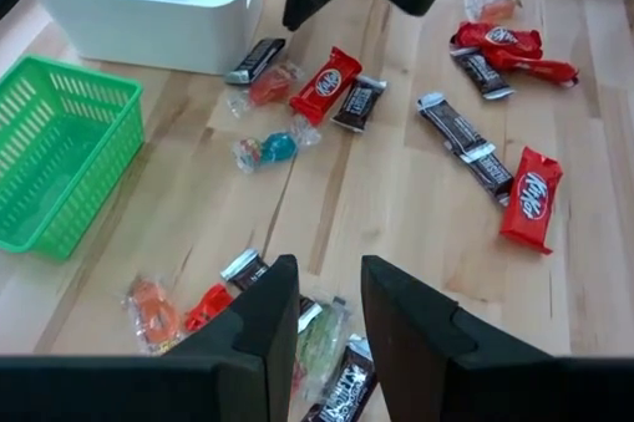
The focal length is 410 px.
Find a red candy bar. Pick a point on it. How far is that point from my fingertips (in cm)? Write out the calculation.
Where the fingertips would meet: pixel (331, 272), depth ≈ 11.0 cm
Red candy bar: pixel (482, 35), depth ≈ 40.7 cm
Ahead = object depth - fingertip depth = 40.7 - 11.0 = 29.7 cm
Right of the fingertips ≈ 18.2 cm
Down from the fingertips ≈ -18.8 cm
Total distance = √(ahead² + right² + down²) = √(29.7² + 18.2² + (-18.8)²) = 39.6 cm
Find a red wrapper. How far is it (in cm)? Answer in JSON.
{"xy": [527, 217], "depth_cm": 30.9}
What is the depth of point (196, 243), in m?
0.31
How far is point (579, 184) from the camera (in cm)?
33.9
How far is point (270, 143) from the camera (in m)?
0.35
